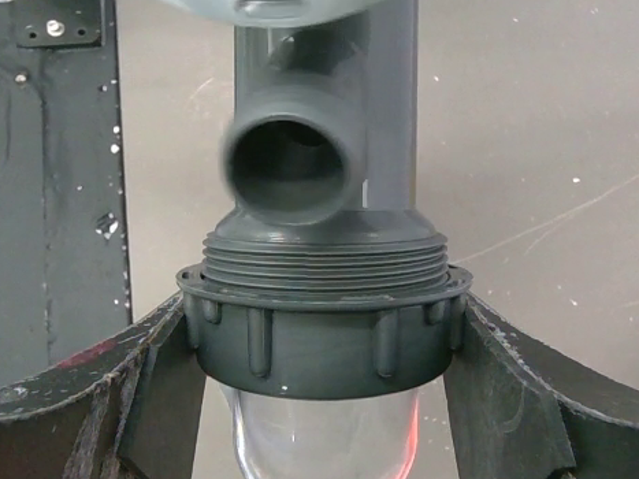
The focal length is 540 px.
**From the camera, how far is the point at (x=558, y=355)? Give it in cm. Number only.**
9.6

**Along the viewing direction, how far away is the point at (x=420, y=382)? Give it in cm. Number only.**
11.1

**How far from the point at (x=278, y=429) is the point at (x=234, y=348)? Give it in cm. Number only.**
2.4

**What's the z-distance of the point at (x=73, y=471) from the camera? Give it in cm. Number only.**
6.9

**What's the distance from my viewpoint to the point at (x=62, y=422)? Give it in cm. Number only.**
6.7

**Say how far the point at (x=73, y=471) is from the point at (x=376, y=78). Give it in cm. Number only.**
9.4

